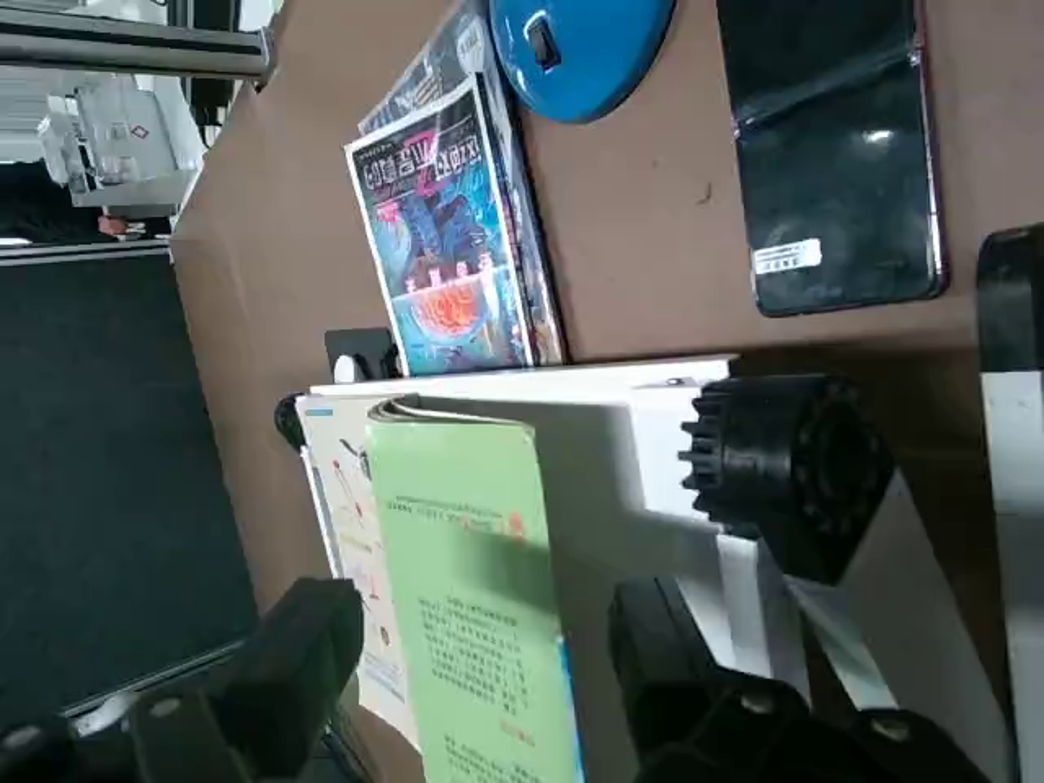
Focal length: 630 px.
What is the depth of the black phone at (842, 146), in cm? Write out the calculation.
Actual size ≈ 7.3 cm
Opposite edges: (739, 159), (930, 136)
Apparent size = √((930 - 739)² + (159 - 136)²) = 192 px
Distance from the camera = focal length × actual size / apparent size = 630 × 7.3 / 192 = 24.0 cm
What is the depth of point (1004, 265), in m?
0.180
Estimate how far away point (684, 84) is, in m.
0.293
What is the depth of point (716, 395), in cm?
15.6
